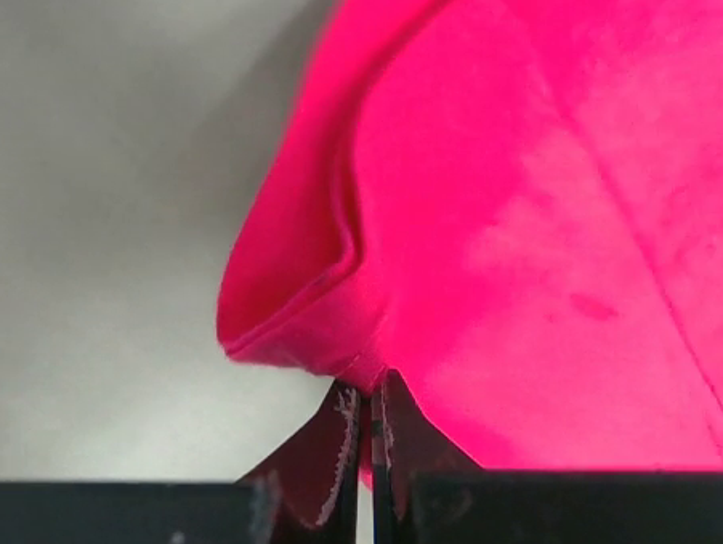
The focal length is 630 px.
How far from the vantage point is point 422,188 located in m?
0.183

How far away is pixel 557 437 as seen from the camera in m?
0.231

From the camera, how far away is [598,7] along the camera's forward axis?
18.0 cm

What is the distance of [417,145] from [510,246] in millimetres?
46

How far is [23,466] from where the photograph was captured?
0.601ft

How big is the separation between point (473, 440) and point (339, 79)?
0.129m

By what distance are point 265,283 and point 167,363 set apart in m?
0.044

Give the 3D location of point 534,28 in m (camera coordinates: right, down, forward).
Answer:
(0.049, -0.069, 0.179)

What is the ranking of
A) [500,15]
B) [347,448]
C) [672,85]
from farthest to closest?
[672,85], [500,15], [347,448]

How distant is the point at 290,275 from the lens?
0.561 ft

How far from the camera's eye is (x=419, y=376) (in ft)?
0.663

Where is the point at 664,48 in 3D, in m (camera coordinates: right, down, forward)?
(0.092, -0.068, 0.190)

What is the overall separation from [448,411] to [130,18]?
0.488 ft

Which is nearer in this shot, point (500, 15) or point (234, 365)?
point (500, 15)

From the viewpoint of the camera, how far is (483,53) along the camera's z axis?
6.94 inches

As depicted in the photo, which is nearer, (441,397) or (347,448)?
(347,448)

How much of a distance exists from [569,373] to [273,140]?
131 mm

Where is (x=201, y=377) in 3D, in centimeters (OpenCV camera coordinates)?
(-4.9, 3.3, 19.5)

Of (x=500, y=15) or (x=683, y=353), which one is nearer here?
(x=500, y=15)

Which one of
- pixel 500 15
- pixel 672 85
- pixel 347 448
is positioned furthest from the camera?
pixel 672 85

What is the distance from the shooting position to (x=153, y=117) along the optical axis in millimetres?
167

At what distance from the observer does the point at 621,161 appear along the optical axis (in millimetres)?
200

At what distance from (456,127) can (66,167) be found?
4.11 inches
